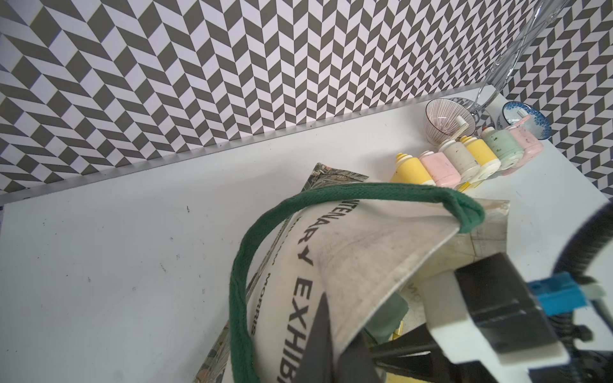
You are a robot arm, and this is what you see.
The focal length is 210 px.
From the viewpoint of this photo, the surface at x=348, y=150 is 554 millimetres away.
From the viewpoint of this photo, the surface at x=264, y=103 is 473 millimetres away.
The camera sees the surface at x=196, y=279 at a depth of 349 millimetres.
The surface at x=241, y=207 appears at a camera distance of 425 millimetres.
From the viewpoint of this photo, the surface at x=100, y=134 is 377 millimetres away.
